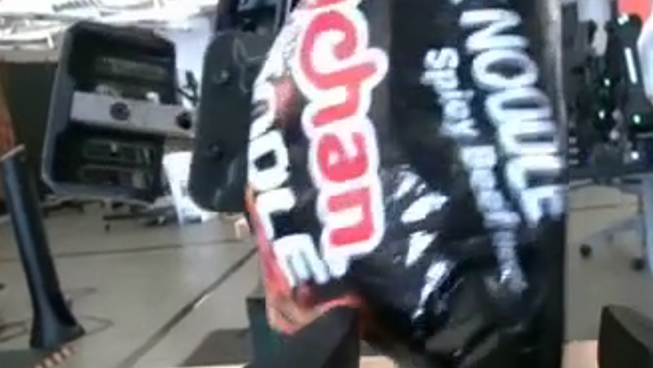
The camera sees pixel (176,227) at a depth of 5.66 m.
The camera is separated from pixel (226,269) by 4.42 m.
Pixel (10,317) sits 3.99 m from the camera.
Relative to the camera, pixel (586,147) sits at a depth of 1.69 m.
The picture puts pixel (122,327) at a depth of 3.66 m.
